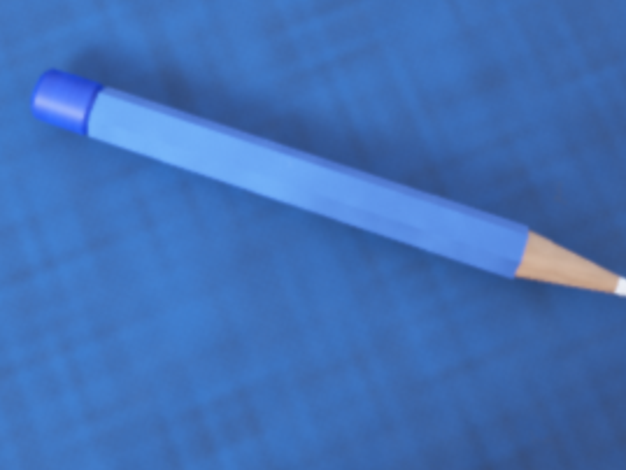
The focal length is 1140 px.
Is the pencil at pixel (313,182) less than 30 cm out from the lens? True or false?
true

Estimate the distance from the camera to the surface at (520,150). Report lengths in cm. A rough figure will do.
21

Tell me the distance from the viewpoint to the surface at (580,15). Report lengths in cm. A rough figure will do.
21

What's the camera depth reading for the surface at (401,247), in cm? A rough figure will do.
21

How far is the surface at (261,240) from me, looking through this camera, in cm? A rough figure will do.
21

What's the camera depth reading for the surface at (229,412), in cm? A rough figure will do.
20

